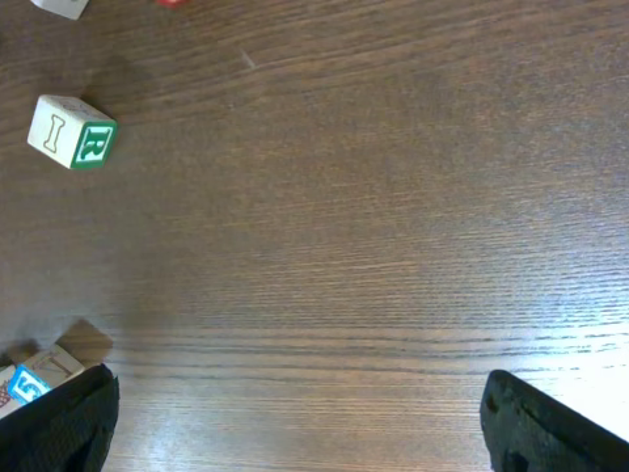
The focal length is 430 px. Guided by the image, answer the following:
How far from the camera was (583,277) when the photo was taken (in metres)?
0.22

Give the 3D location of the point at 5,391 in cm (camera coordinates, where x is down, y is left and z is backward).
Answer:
(11.5, 22.8, -30.2)

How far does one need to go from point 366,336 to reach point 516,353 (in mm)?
83

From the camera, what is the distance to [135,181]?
0.855ft

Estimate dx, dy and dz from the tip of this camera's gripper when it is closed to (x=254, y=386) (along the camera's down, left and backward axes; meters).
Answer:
(0.064, 0.035, -0.183)

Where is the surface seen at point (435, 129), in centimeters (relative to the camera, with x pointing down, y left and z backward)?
(-5.5, -6.2, -22.0)

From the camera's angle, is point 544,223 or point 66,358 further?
point 66,358

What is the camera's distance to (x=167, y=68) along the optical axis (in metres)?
0.24

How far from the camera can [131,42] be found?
0.24 meters

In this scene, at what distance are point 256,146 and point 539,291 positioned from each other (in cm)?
17.2

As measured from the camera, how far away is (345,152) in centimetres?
23.2

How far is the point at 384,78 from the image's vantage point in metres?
0.22

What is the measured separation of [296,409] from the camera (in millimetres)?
275

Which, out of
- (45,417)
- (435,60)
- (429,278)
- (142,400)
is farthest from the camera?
(142,400)

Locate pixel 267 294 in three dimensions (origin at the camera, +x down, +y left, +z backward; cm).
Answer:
(3.6, 2.9, -26.0)

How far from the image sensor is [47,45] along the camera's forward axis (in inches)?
9.89

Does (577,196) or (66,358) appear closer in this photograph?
(577,196)

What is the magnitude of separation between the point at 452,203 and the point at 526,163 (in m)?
0.04

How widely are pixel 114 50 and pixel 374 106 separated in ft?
0.51

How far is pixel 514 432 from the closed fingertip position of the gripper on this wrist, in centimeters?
4.4

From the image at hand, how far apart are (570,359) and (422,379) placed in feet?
0.26

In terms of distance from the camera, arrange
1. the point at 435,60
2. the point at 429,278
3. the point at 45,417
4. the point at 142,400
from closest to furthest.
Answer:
1. the point at 45,417
2. the point at 435,60
3. the point at 429,278
4. the point at 142,400

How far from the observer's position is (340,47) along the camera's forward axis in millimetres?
220

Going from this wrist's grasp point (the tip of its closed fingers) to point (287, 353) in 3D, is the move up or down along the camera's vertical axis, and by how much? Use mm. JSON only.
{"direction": "down", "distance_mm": 39}

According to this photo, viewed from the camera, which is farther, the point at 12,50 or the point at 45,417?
the point at 12,50

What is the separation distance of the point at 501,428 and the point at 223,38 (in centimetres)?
22.3

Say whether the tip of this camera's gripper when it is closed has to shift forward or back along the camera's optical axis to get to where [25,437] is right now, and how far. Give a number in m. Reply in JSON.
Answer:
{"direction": "back", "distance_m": 0.032}
